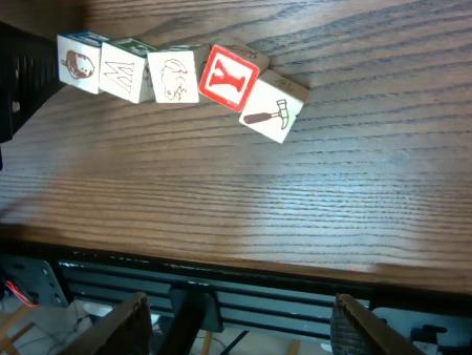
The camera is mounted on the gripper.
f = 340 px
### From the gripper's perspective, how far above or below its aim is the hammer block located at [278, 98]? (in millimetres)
Approximately 37 mm up.

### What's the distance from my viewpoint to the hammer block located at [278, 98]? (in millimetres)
Somewhere near 194 mm.

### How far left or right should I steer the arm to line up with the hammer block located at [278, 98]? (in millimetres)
Roughly 22 mm right.

